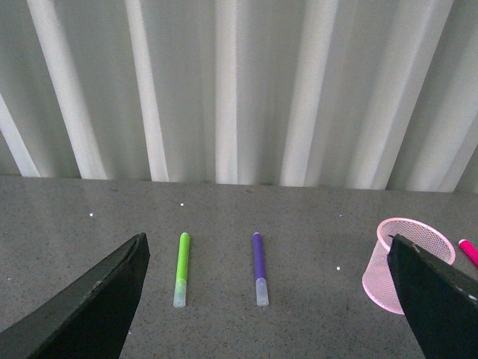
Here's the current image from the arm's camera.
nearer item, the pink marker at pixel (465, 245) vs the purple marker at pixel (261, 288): The purple marker.
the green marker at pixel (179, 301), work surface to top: 0.016 m.
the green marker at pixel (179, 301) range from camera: 0.397 m.
